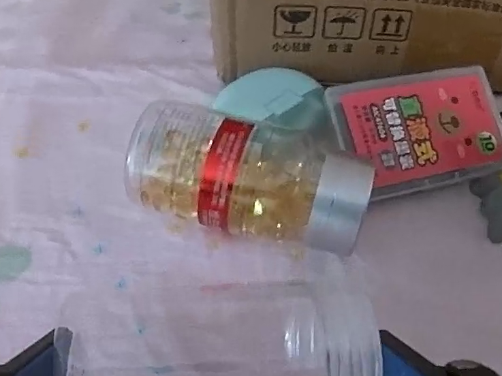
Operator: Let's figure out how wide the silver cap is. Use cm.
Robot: about 1.9cm
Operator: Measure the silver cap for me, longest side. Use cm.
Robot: about 3.5cm
